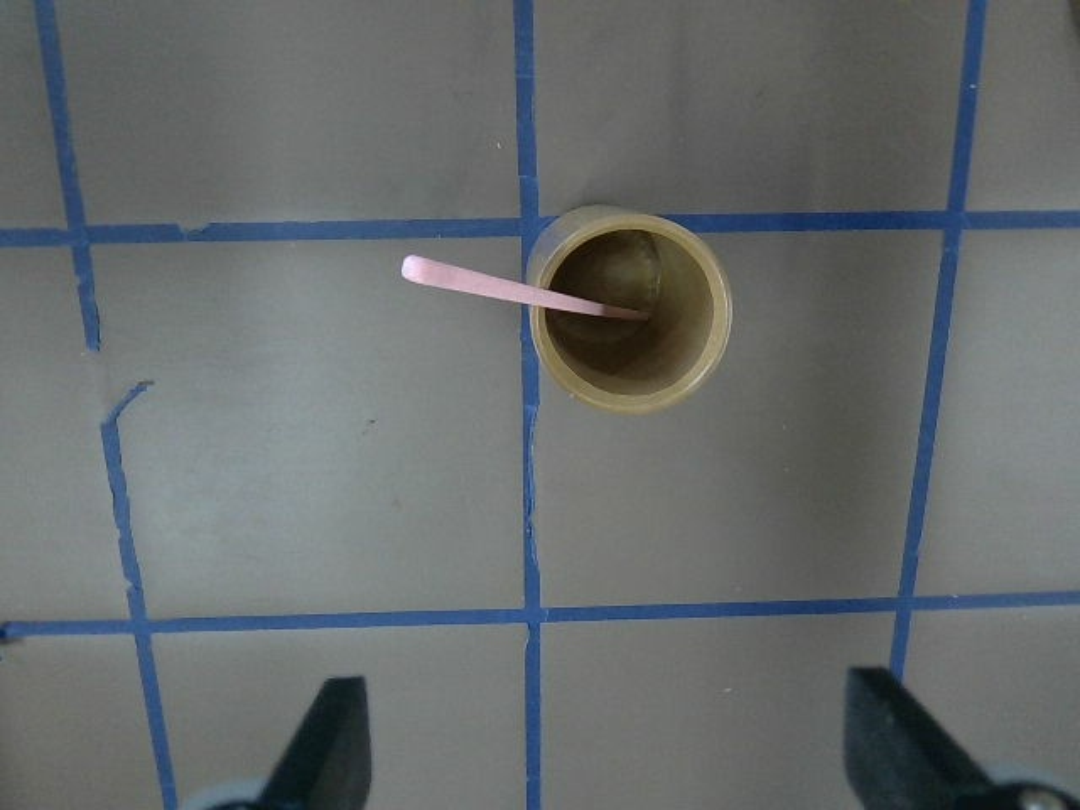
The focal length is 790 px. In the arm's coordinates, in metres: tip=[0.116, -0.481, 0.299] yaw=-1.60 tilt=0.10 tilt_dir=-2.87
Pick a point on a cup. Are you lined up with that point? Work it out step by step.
Cup: pixel (610, 253)
Going straight down, the gripper lands at: (549, 398)
Gap right in the image ≈ 0.034 m
Gap up in the image ≈ 0.082 m
Image right, in the arm's axes = (cos(yaw), sin(yaw)) = (cos(-1.60), sin(-1.60)) = (-0.029, -1.000)
Image up, in the arm's axes = (-sin(yaw), cos(yaw)) = (1.000, -0.029)
Move = gap right × image right + gap up × image up = 0.034 × (-0.029, -1.000) + 0.082 × (1.000, -0.029) = (0.081, -0.036) m
Goal = tip + move = (0.116, -0.481) + (0.081, -0.036) = (0.197, -0.517) m
Distance to move = √(0.081² + (-0.036)²) = 0.089 m
Lined up (within 0.02 m)? 0.089 ≥ 0.02, so no
